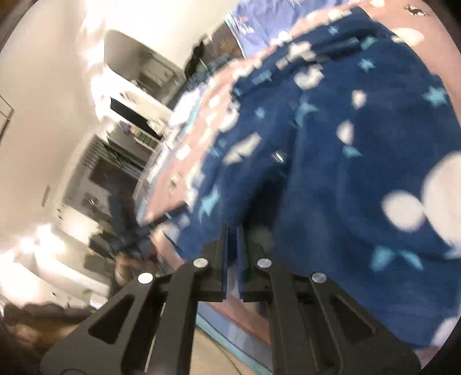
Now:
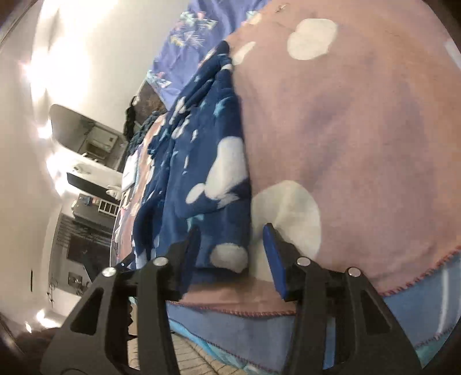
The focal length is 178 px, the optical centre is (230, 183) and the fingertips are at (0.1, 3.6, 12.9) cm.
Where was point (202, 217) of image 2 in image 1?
[418, 262]
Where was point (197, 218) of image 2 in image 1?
[407, 259]
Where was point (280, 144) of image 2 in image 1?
out of view
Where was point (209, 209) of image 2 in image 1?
[430, 253]
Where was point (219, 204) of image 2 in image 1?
[450, 252]
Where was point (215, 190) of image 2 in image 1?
[450, 228]
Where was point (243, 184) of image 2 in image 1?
out of view
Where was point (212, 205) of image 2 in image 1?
[438, 251]
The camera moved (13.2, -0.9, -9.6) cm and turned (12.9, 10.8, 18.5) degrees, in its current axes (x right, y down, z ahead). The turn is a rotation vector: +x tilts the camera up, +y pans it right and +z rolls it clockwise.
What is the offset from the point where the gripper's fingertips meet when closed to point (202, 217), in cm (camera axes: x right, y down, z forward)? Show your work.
Match in image 1: (418, 262)
Lens distortion: too large to triangulate
Depth by eye ≈ 15.4 cm
Right of the camera = (x - centre x) × depth / focal length = (202 - 230) × 15.4 / 178 = -2.4 cm
Down from the camera = (y - centre y) × depth / focal length = (217 - 183) × 15.4 / 178 = 2.9 cm
From the fingertips = (right, down, depth) - fingertips = (-2.4, 2.9, 15.4) - (0.1, 3.6, 12.9) = (-2.5, -0.7, 2.5) cm
Between the fingers? no
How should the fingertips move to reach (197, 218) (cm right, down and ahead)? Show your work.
Match in image 1: (407, 259)
Lens distortion: too large to triangulate
Depth by eye ≈ 16.0 cm
Right of the camera = (x - centre x) × depth / focal length = (197 - 230) × 16.0 / 178 = -3.0 cm
Down from the camera = (y - centre y) × depth / focal length = (218 - 183) × 16.0 / 178 = 3.1 cm
From the fingertips = (right, down, depth) - fingertips = (-3.0, 3.1, 16.0) - (0.1, 3.6, 12.9) = (-3.1, -0.5, 3.1) cm
Between the fingers? no
